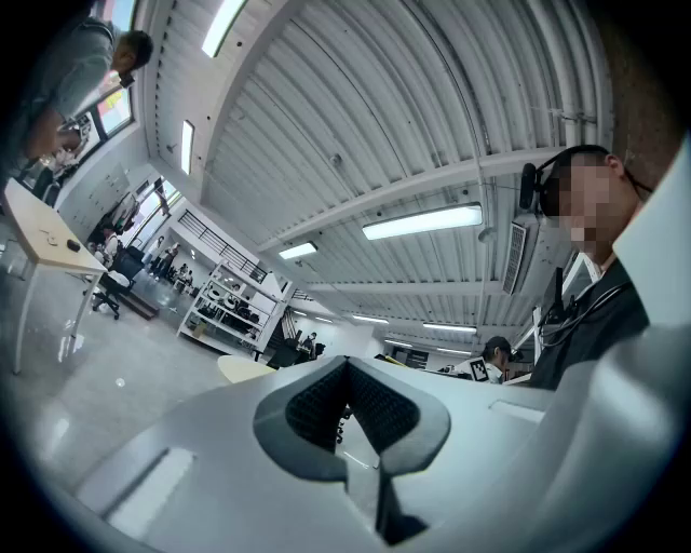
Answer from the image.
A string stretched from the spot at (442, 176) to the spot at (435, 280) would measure 1.949 metres.
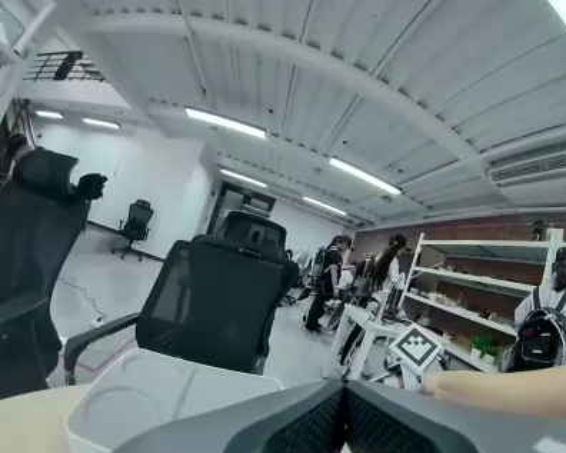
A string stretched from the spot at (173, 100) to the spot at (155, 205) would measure 2.138 metres.
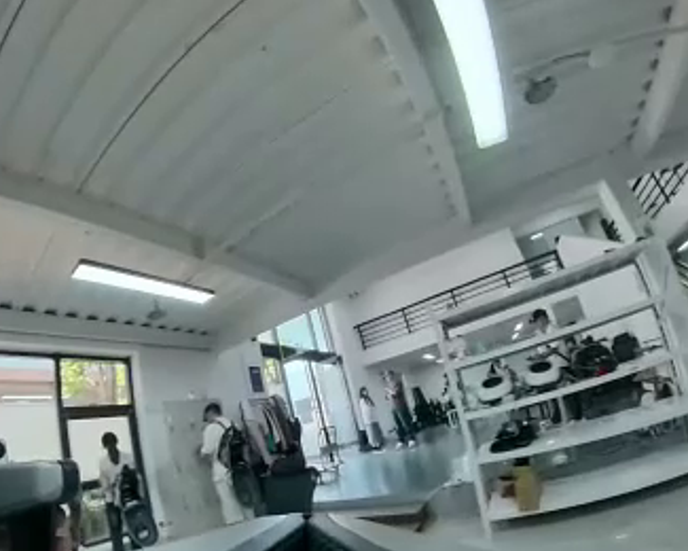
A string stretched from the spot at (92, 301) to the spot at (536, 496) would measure 4.414 metres.
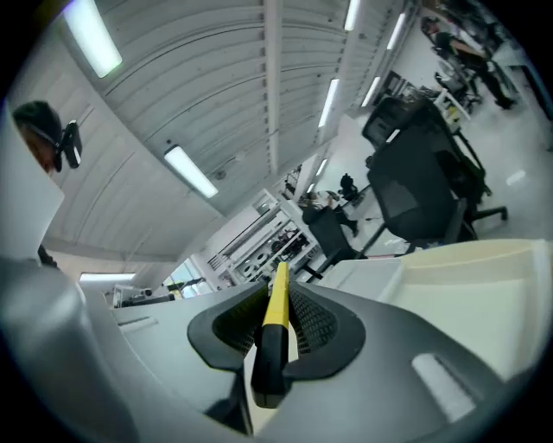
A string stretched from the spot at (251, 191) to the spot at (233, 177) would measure 0.926 metres.
